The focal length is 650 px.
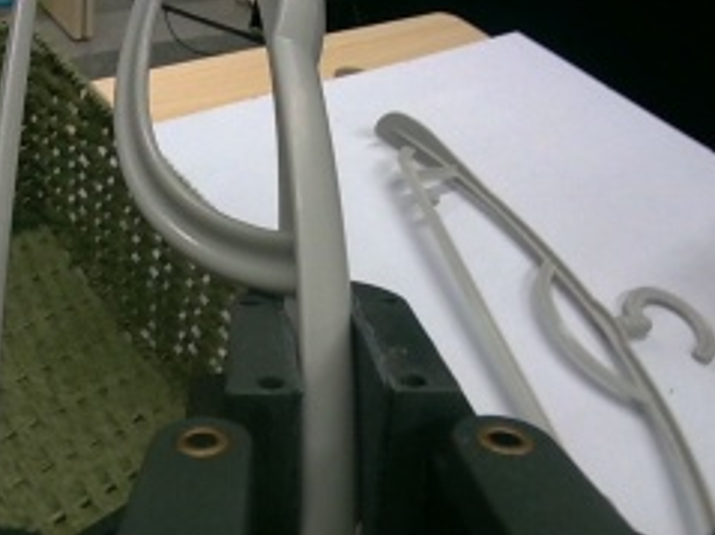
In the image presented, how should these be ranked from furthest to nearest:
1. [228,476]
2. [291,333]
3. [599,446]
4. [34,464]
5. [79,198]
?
[599,446], [79,198], [34,464], [291,333], [228,476]

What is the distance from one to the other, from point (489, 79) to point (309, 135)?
617 millimetres

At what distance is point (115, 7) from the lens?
181.9cm

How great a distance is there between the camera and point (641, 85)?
1141 mm

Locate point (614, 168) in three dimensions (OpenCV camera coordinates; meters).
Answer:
(0.224, -0.087, 0.617)

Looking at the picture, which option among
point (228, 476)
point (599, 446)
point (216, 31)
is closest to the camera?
point (228, 476)

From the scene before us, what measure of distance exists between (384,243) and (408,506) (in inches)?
14.49

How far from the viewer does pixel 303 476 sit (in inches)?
3.48

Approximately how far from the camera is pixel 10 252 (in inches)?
13.10

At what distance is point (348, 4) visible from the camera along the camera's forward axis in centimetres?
158.2

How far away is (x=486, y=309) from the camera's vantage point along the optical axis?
415 millimetres

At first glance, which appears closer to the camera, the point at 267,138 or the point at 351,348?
the point at 351,348

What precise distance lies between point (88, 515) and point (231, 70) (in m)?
0.432

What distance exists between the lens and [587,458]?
14.51 inches

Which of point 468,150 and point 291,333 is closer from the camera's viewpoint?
point 291,333

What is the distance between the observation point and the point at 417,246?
45.4cm

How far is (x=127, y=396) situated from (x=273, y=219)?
0.168 m

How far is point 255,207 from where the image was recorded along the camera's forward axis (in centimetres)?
43.0

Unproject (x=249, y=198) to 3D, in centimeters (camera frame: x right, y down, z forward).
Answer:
(-7.3, -4.6, 43.4)

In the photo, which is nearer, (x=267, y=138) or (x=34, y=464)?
(x=34, y=464)

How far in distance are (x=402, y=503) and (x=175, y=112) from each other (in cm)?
47.8

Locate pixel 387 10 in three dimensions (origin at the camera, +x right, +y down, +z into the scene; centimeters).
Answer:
(6.2, -57.8, 150.3)

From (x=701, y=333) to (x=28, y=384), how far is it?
43.1 cm
